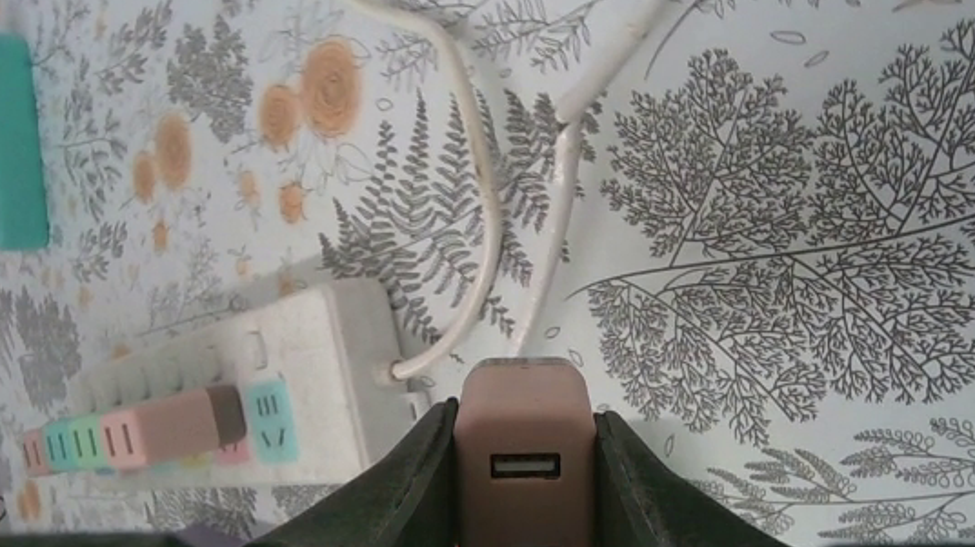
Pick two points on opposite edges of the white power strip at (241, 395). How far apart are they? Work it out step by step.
Real size ≈ 7.5 cm
Edge pixels: (216, 324), (273, 481)
Size in the image = √((273 - 216)² + (481 - 324)²) = 167 px
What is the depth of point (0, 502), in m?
0.769
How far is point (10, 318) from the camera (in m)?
0.625
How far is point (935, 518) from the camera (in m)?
0.173
